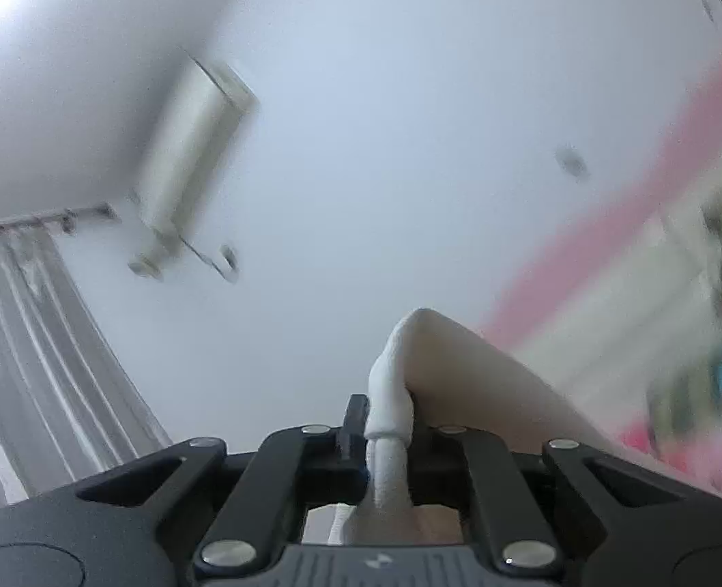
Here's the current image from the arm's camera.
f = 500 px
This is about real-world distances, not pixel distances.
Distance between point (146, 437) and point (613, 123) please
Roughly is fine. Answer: 1.8 meters
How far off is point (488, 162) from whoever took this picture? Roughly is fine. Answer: 1.4 meters
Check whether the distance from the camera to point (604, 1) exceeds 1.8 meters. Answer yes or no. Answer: no
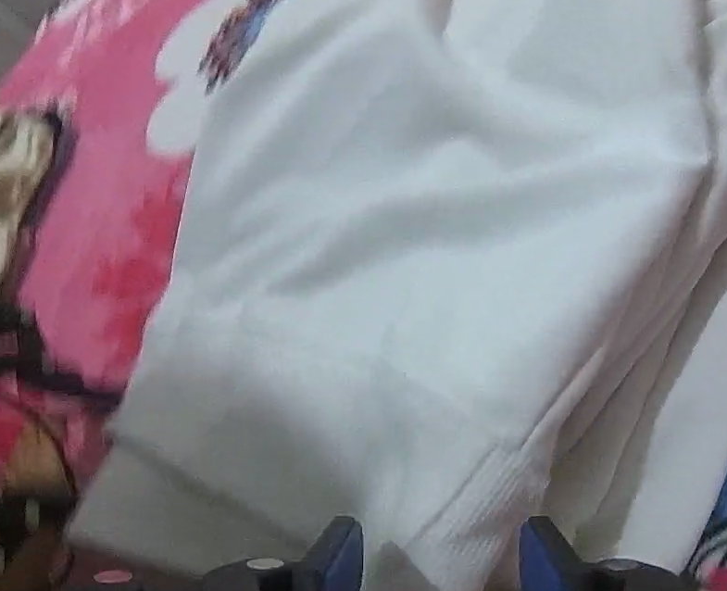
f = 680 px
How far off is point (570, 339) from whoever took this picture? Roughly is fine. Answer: 0.2 meters
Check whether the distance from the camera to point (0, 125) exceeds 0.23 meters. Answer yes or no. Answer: yes
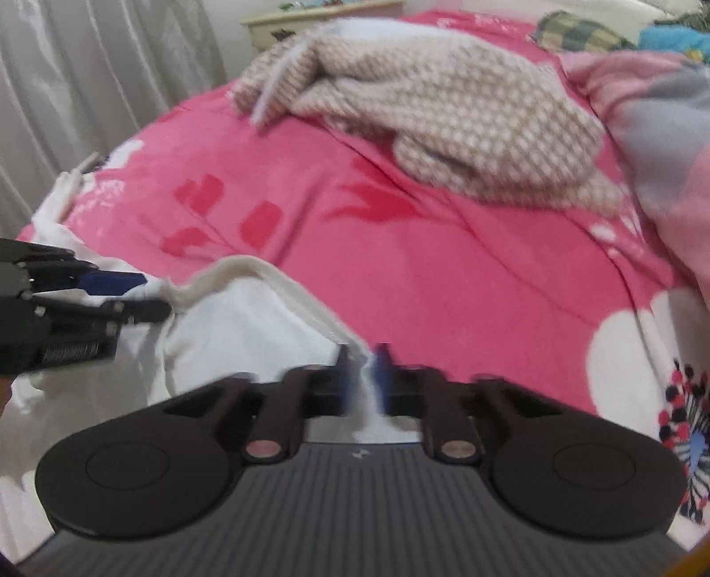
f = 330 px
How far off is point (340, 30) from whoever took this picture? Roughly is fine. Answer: 0.3 meters
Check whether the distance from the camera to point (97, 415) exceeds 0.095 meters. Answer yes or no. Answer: yes
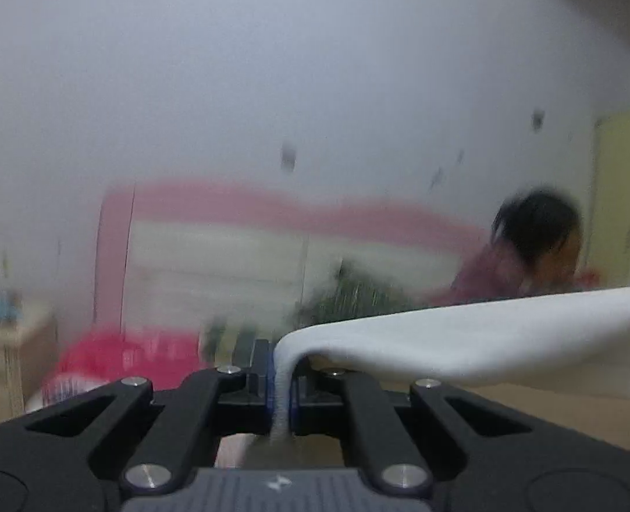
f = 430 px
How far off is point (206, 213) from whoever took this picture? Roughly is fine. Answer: 1.5 meters
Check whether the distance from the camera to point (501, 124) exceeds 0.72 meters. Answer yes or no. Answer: yes
